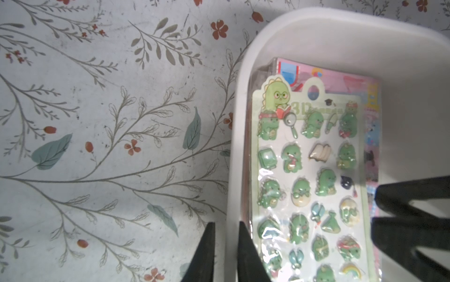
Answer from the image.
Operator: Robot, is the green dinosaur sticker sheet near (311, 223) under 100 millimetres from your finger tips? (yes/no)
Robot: Yes.
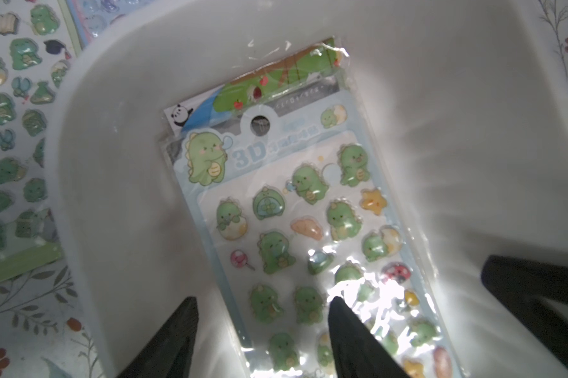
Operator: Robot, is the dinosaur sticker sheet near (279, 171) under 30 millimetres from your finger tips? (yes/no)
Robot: No.
